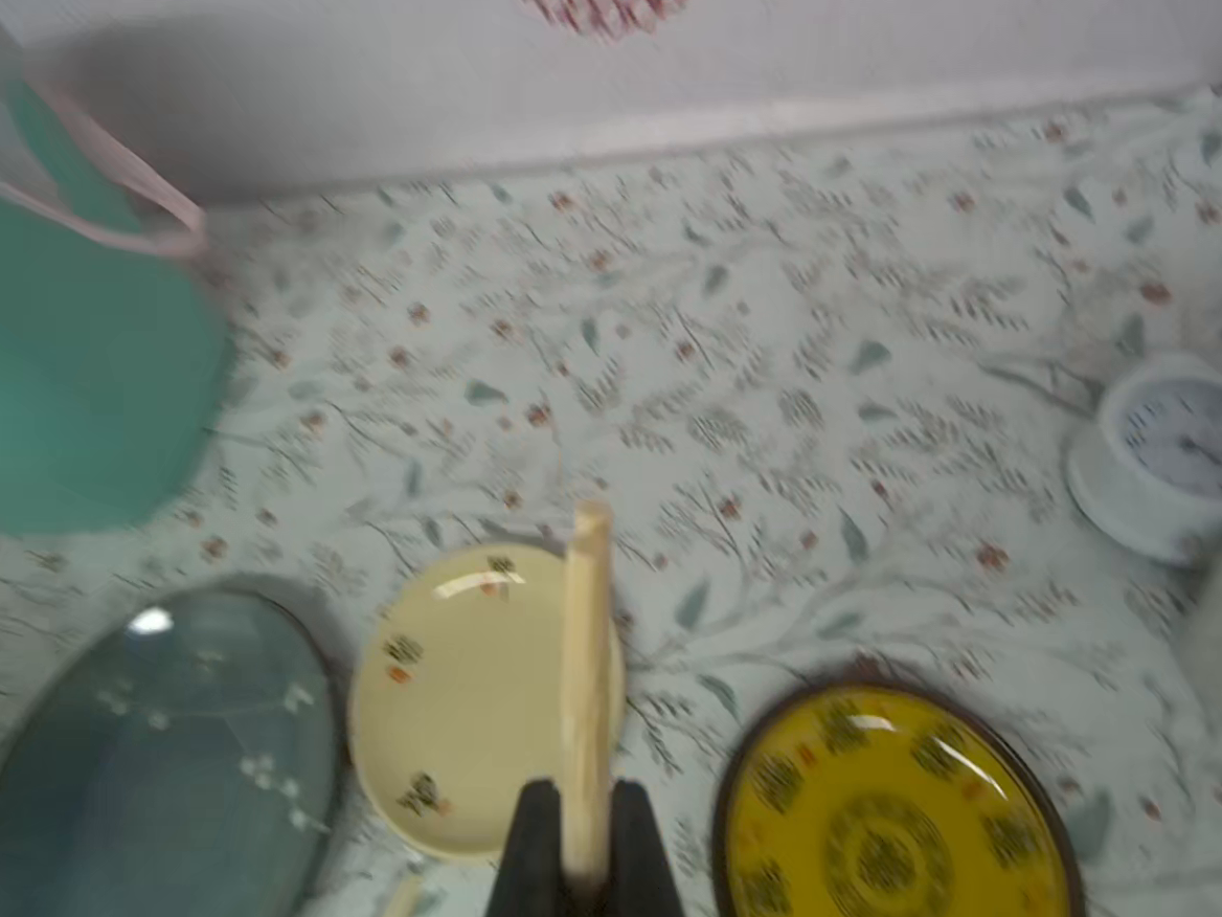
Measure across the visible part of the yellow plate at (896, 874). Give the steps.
Physical size ~ 15.6 cm
Edge pixels: (714, 875), (1077, 875)
Size in the image = 1077 - 714 = 363 px
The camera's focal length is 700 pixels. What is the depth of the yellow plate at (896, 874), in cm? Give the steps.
Distance = focal length * physical size / size in the image = 700 * 15.6 / 363 = 30.1 cm
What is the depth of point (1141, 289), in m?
0.449
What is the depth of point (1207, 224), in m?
0.464
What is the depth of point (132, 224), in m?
0.428
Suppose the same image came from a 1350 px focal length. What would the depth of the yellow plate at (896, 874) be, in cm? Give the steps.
Distance = focal length * physical size / size in the image = 1350 * 15.6 / 363 = 58.0 cm
